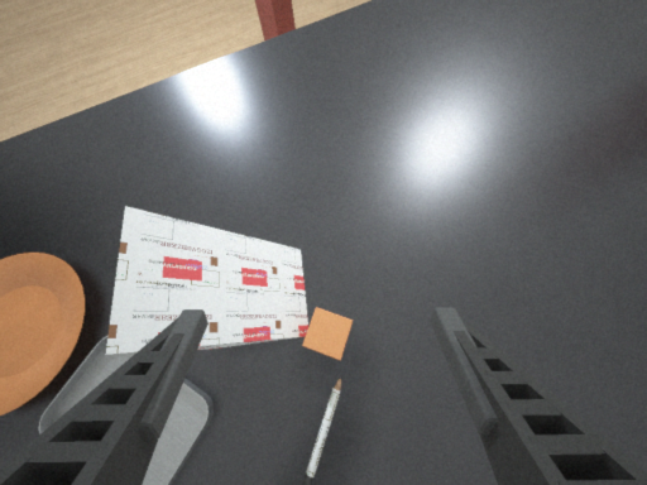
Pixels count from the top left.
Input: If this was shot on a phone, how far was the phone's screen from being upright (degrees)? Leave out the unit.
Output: 70
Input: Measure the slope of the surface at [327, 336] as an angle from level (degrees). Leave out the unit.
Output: 0
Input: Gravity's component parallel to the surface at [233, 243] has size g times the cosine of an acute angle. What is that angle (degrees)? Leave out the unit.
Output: 37
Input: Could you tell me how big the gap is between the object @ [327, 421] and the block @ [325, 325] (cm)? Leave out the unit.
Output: 1.8
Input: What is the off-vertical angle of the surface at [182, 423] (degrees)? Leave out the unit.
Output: 90
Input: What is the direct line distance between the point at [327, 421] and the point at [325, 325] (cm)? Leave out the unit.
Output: 10.6
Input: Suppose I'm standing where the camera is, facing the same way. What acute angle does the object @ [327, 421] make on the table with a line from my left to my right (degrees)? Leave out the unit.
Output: 70
